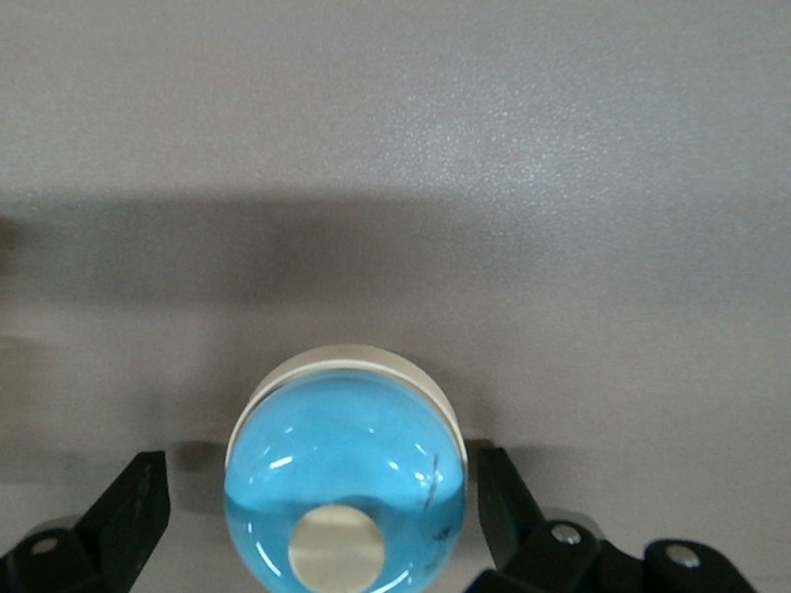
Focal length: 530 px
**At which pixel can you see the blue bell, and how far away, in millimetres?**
(x=347, y=474), 113 millimeters

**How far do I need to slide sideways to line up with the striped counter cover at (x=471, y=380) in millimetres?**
I don't see any striped counter cover in this image.

